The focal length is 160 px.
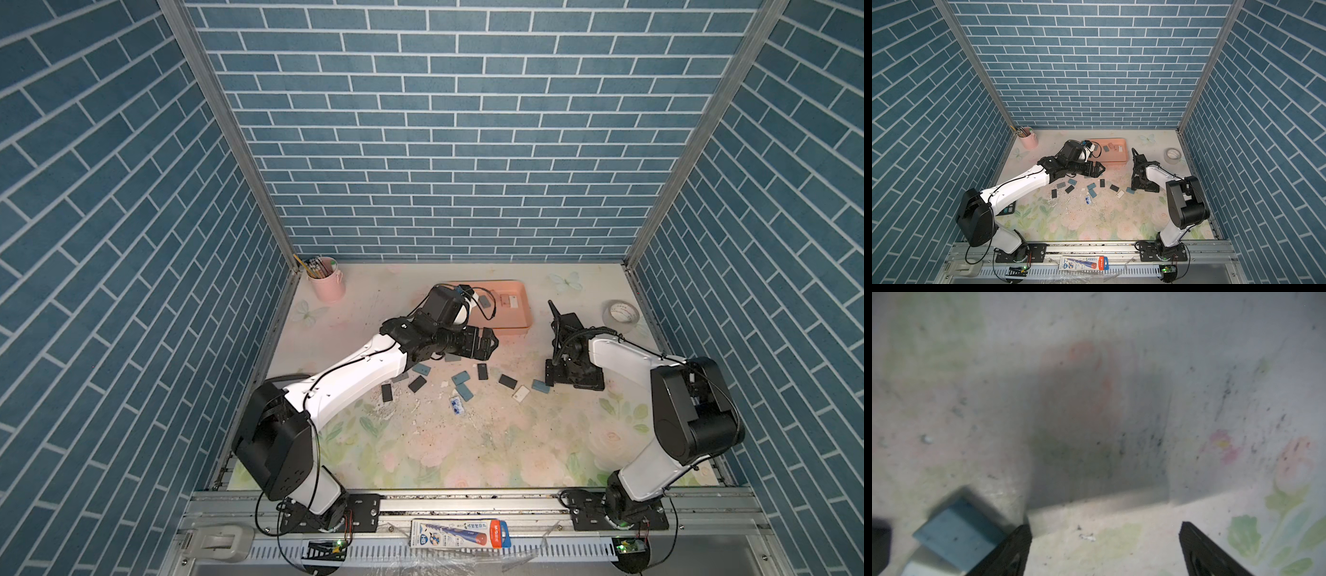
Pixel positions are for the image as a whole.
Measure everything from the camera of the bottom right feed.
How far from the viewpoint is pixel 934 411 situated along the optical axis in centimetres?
7.2

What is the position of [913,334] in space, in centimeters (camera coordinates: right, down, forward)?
(-7.5, -3.9, 6.4)

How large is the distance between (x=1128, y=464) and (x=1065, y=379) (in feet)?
0.182

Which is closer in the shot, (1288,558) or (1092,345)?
(1092,345)

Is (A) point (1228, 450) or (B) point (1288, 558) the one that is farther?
(B) point (1288, 558)

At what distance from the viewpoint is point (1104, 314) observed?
0.236ft

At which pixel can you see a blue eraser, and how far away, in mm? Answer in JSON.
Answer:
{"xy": [958, 530], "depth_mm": 81}

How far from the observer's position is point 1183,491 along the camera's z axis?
4.16 inches

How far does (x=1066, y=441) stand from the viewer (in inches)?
3.35

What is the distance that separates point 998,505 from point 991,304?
0.296ft

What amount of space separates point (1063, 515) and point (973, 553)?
0.158ft

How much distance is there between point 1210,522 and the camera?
11.7 centimetres

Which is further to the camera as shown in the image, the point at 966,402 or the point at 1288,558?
the point at 1288,558

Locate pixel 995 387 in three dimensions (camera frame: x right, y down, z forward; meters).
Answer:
(-0.048, -0.022, 0.073)

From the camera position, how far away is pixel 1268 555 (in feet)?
0.456

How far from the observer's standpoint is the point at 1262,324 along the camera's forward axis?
0.084m

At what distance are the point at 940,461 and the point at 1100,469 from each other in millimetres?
81

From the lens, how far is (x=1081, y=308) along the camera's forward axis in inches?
2.75
